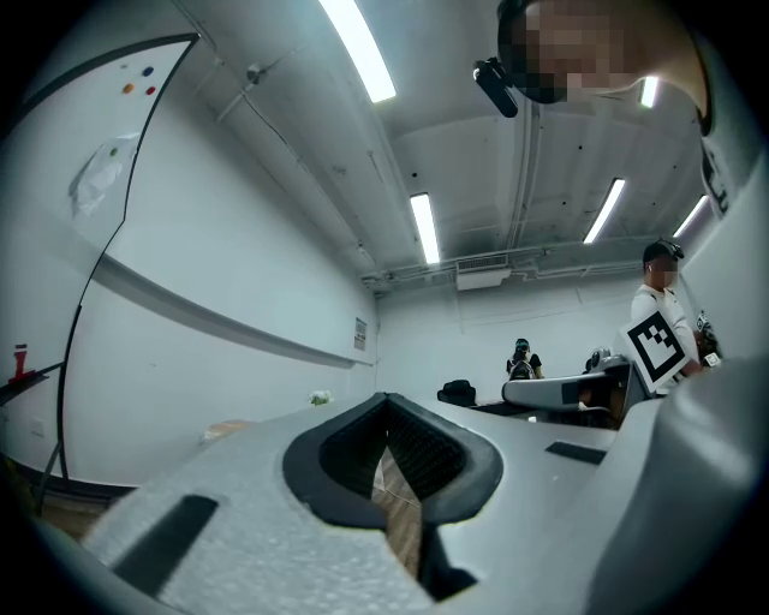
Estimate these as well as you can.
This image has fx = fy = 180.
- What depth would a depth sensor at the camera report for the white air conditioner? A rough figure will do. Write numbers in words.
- Two hundred ninety-four centimetres
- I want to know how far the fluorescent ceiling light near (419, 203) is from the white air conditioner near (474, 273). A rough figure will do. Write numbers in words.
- One hundred seventy-five centimetres
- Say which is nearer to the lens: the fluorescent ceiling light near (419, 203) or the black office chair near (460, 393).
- The fluorescent ceiling light
